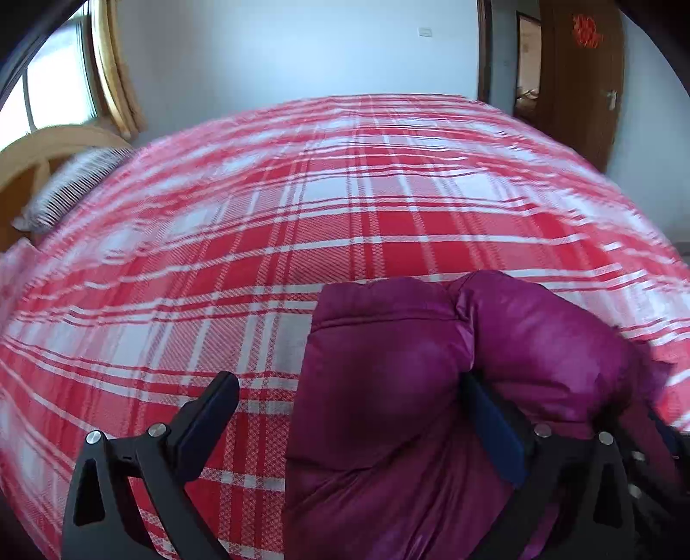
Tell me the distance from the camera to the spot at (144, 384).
13.7 centimeters
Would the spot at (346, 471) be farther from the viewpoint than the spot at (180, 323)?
nope
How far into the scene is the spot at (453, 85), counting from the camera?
141.8 centimeters
